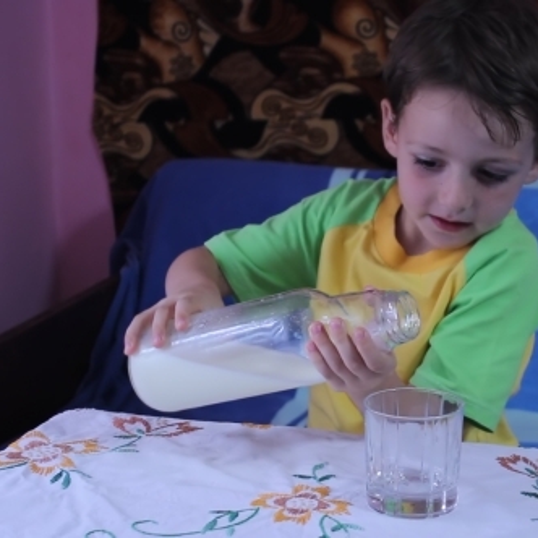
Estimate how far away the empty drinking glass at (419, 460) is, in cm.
73.5
